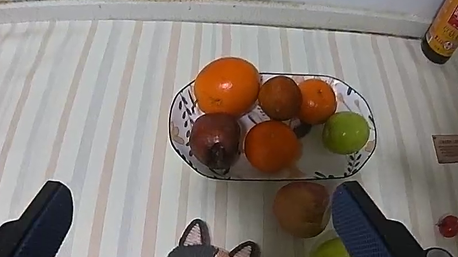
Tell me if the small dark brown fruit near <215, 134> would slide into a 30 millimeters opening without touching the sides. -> no
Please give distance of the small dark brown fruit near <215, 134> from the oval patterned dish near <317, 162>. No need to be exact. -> 147 millimeters
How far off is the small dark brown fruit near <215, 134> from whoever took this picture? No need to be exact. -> 385 millimeters
